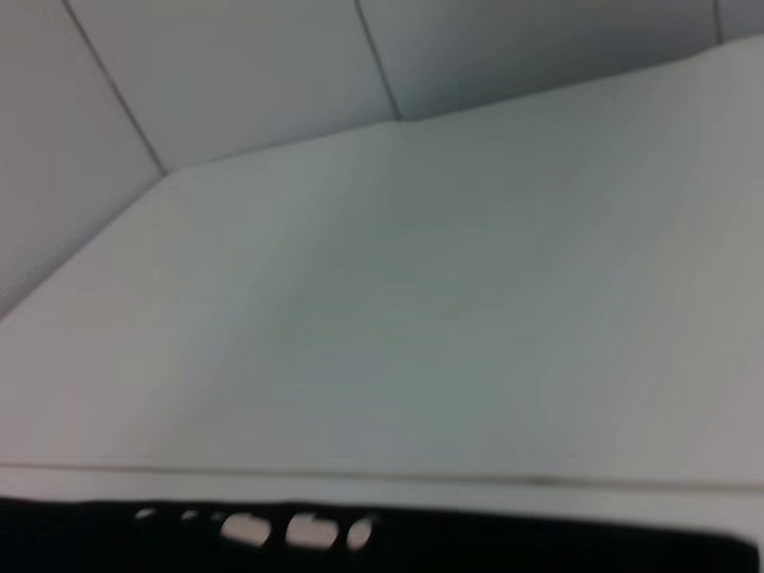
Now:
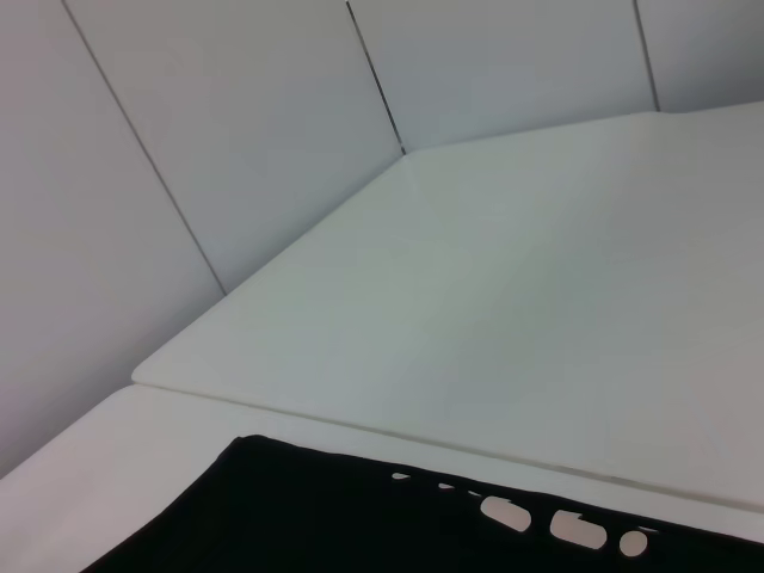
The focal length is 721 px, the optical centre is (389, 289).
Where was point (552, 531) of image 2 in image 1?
[288, 538]
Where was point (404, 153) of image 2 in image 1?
[164, 174]
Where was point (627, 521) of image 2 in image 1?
[357, 511]
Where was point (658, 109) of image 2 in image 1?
[399, 117]
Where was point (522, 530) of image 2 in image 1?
[260, 544]
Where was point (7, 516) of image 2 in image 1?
out of view
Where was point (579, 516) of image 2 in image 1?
[314, 515]
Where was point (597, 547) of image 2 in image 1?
[329, 544]
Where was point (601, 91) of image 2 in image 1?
[346, 103]
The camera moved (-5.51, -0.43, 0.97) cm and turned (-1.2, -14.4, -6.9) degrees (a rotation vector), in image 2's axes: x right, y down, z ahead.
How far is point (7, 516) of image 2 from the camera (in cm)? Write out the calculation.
Same point in image 1: out of view, so can't triangulate
Estimated depth: about 65.3 cm
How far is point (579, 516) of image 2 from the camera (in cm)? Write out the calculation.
Same point in image 1: (314, 515)
Lens distortion: small
With the camera's turn undone = (314, 515) rotated by (1.2, 14.4, 6.9) degrees = (470, 499)
Shift in x = 470 - 579 = -109 px
Pixels from centre = 470 - 389 = 81 px
Depth = (focal length * move right - pixels from centre * move ahead) / shift = (721 * (-5.51) - 81 * 0.97) / (-109) = (-3972.71 - 78.57) / (-109) = -4051.28 / (-109) = 37.2 cm
